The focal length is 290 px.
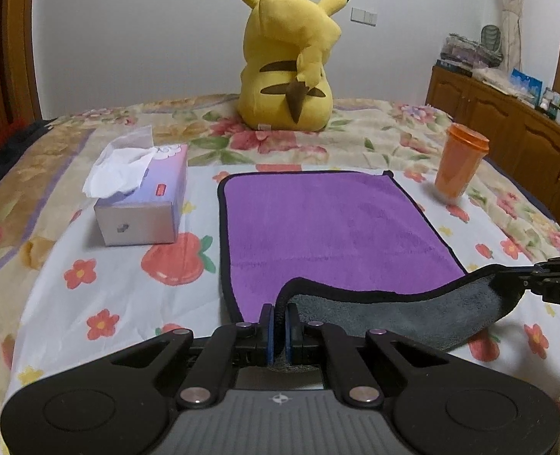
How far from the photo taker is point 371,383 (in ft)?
0.198

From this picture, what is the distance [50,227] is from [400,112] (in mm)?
1062

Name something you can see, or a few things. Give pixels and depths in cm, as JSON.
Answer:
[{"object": "tissue box", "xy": [141, 200], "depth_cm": 26.1}, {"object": "towel", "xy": [318, 224], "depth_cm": 34.0}, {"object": "bed", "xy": [67, 317], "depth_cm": 20.1}, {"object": "yellow plush toy", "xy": [286, 63], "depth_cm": 56.6}]

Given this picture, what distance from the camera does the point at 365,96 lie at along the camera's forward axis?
5.376 feet

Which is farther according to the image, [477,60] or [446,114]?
[477,60]

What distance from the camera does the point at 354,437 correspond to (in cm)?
4.3

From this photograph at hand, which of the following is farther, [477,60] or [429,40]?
[429,40]

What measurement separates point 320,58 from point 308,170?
0.287m

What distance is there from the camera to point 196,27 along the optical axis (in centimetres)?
118.6

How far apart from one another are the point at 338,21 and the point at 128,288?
1.700m

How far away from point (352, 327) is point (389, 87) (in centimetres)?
186.5

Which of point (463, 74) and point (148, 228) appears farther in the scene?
point (463, 74)

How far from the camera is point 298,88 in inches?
21.89

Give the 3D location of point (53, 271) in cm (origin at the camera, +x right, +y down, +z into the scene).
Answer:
(-25.0, 4.4, 23.9)

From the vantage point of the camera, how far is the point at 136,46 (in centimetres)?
116.2

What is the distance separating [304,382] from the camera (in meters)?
0.190

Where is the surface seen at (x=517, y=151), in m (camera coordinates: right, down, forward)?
(1.186, -0.407, 1.025)

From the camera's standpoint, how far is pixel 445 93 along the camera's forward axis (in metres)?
1.489
